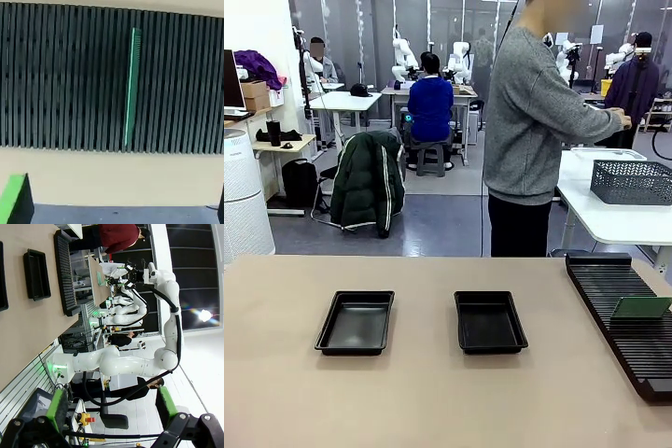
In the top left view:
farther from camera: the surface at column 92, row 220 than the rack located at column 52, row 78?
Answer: yes
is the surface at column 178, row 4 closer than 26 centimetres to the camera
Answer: no
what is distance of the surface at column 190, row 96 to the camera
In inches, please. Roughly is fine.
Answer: 17 inches
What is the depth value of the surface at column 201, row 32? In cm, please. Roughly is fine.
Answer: 42 centimetres
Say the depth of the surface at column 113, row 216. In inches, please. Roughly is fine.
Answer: 59 inches
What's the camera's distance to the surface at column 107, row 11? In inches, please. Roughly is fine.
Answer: 16 inches
